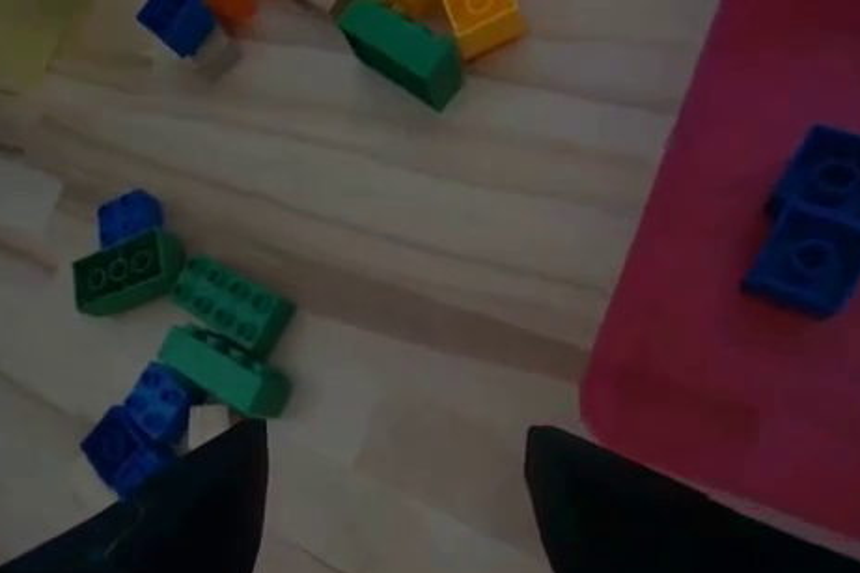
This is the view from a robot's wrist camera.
### Is the green brick at (243,381) less or more of a hazard to an arm working on the right side of the view than to one on the left?
less

### Is the green brick at (243,381) lost if only the right half of the frame is kept?
yes

